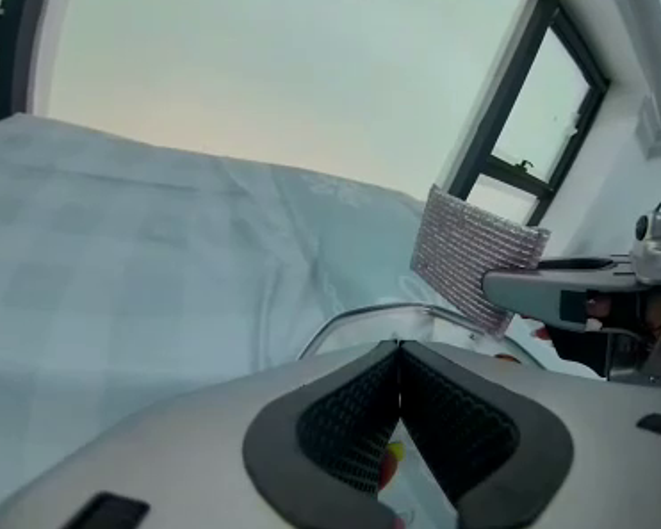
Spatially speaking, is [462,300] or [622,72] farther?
[622,72]

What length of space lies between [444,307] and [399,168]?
0.819 m

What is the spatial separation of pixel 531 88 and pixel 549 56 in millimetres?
197

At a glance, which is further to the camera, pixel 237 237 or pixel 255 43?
pixel 255 43

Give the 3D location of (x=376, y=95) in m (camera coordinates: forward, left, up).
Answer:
(0.791, -0.136, 0.573)

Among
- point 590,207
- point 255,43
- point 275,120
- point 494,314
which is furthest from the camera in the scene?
point 590,207

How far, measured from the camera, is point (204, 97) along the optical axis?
0.688m

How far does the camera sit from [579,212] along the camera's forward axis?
3.857 feet

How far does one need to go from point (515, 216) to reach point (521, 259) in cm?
165.5

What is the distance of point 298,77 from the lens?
27.88 inches

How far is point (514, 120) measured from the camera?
940mm

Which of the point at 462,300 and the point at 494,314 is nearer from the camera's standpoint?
the point at 494,314

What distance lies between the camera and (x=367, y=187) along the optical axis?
0.646 meters

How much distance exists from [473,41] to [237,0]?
84.0 cm

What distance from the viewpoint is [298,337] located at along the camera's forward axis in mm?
243

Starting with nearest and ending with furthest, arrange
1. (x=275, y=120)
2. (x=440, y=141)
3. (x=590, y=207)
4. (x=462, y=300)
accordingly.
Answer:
(x=462, y=300)
(x=275, y=120)
(x=440, y=141)
(x=590, y=207)

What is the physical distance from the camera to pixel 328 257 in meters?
0.357

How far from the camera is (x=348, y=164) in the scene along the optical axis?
3.109 feet

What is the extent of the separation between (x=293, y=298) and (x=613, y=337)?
0.268 m

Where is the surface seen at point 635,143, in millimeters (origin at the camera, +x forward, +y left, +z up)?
(905, -1923, 693)

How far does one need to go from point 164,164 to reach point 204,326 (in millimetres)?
333

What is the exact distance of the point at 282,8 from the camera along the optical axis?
561 mm

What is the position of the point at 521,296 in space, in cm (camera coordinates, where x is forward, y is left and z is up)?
(14.4, -11.7, -2.5)
